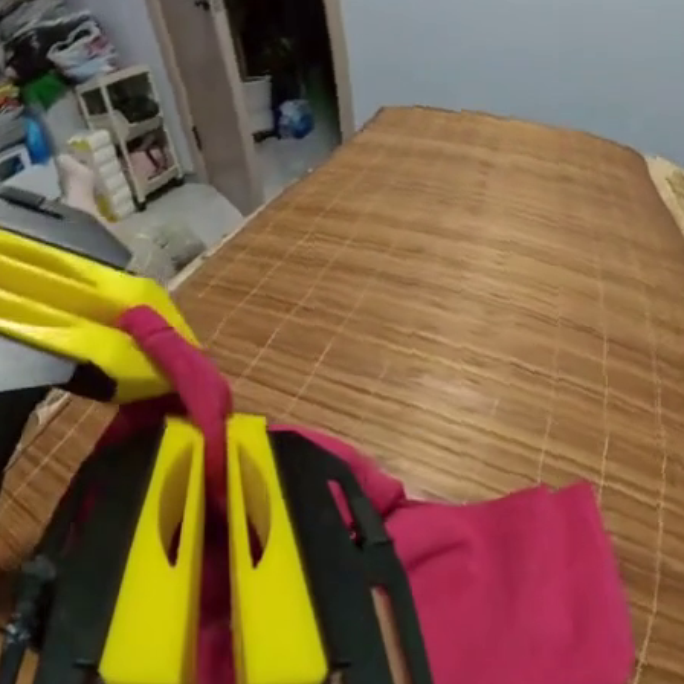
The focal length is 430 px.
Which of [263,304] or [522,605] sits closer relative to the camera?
[522,605]

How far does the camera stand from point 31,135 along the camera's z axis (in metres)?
1.997

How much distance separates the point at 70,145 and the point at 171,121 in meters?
0.663

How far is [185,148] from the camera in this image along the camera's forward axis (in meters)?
2.608

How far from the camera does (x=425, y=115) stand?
1.279 meters

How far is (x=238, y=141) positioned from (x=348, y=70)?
64.3 cm

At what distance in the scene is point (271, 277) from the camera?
0.626 metres

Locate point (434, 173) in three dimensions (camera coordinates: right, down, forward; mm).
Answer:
(211, -365, 922)

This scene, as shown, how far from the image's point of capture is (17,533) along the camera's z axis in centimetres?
31.3

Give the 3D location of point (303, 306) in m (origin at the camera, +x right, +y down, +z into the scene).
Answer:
(-0.050, -0.048, 0.571)

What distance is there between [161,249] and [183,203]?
1.861 metres

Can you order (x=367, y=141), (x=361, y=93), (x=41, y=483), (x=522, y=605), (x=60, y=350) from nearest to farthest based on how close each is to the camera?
(x=60, y=350), (x=522, y=605), (x=41, y=483), (x=367, y=141), (x=361, y=93)

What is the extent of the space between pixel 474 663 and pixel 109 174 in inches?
109.80

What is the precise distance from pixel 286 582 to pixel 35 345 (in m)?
0.091

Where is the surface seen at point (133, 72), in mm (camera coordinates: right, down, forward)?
(-1107, -1706, 2164)

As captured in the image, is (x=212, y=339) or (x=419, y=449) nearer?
(x=419, y=449)

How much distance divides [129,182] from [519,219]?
241.5cm

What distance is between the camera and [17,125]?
6.272 feet

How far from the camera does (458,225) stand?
2.420ft

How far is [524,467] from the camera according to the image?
0.388 meters

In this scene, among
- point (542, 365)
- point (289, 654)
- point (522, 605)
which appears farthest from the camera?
point (542, 365)

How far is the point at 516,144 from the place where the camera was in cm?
108.4
